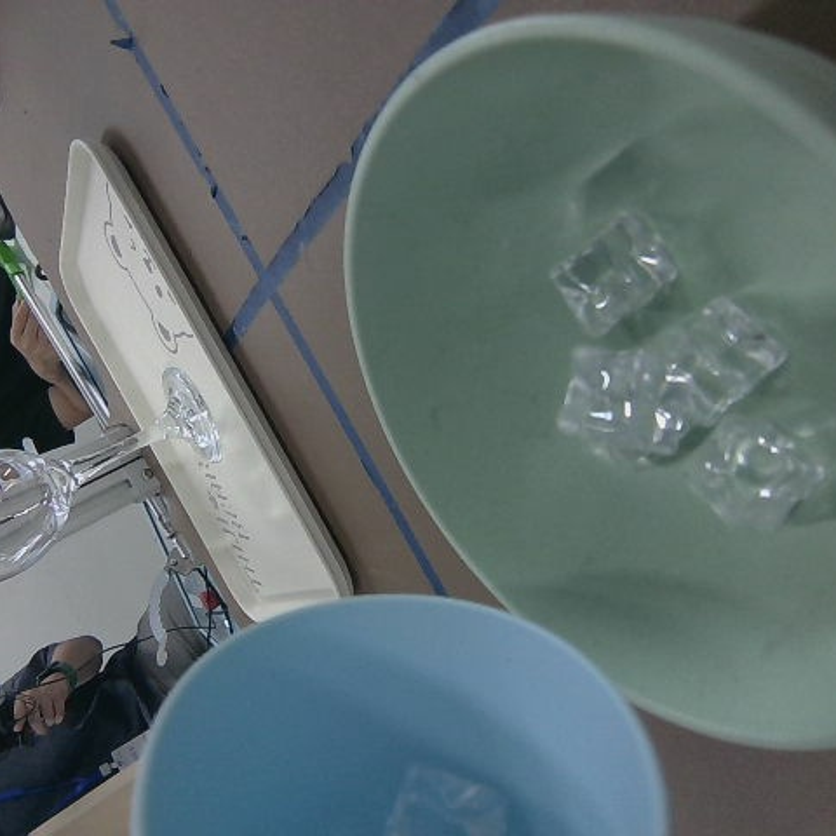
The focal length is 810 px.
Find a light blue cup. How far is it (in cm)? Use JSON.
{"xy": [495, 718], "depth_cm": 18.0}
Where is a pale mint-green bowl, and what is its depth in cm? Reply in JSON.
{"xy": [546, 126], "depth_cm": 16.4}
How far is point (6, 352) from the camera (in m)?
1.662
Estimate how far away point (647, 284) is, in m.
0.184
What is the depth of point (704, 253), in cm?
17.0
